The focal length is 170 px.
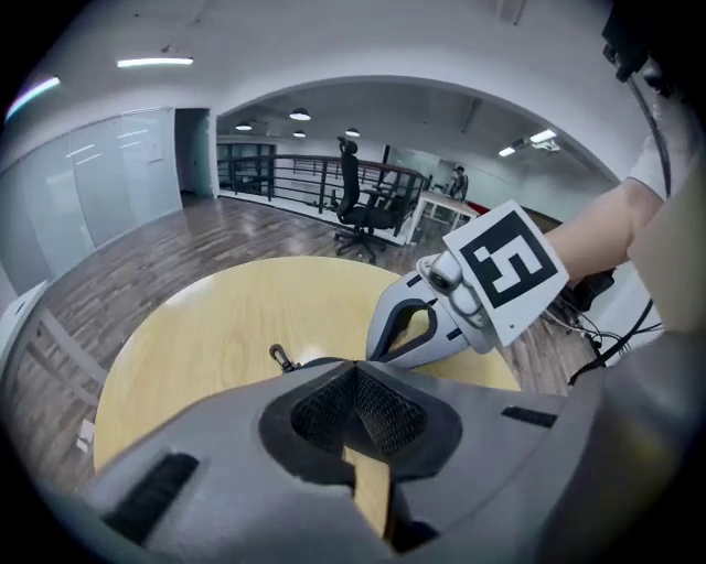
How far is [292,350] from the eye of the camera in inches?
7.23

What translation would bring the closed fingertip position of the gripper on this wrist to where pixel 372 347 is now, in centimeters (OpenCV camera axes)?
(1.1, 1.6, 5.5)

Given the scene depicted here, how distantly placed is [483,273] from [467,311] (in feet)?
0.114

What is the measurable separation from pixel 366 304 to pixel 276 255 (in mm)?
1665

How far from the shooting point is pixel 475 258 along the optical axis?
10.5 cm

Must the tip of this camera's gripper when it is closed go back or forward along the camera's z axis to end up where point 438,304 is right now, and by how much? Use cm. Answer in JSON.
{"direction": "forward", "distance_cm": 3.3}

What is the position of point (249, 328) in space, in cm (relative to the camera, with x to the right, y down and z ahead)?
(-13.6, 6.3, 19.3)

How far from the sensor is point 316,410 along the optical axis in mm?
63

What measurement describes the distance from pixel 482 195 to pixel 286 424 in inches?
240.14

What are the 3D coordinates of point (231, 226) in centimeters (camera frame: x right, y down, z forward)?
(-182.8, -80.9, 208.9)

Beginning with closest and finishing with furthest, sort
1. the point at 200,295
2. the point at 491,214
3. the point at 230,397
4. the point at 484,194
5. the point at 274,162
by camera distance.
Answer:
the point at 230,397 < the point at 491,214 < the point at 200,295 < the point at 274,162 < the point at 484,194

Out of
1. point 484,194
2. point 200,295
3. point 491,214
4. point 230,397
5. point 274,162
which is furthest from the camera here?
point 484,194

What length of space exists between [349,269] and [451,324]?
23.5 centimetres

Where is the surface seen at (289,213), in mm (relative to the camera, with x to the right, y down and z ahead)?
(-1155, -1214, 2763)

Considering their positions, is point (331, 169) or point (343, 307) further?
point (331, 169)

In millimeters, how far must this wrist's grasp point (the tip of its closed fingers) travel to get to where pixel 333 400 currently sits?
40

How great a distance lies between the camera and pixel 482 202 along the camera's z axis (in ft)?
13.216

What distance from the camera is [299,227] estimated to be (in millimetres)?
2313

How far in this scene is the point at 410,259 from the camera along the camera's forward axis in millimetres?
2047

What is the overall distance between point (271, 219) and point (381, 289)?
2710mm

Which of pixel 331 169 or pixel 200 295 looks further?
pixel 331 169

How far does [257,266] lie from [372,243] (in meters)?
2.026

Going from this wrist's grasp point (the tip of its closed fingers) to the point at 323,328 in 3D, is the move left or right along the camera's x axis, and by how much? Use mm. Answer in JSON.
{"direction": "left", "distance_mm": 49}

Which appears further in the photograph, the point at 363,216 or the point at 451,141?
the point at 451,141

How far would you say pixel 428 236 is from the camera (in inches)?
114.06

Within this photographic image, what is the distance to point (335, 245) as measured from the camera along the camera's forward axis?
2031mm

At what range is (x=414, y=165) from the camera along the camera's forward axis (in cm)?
411.8
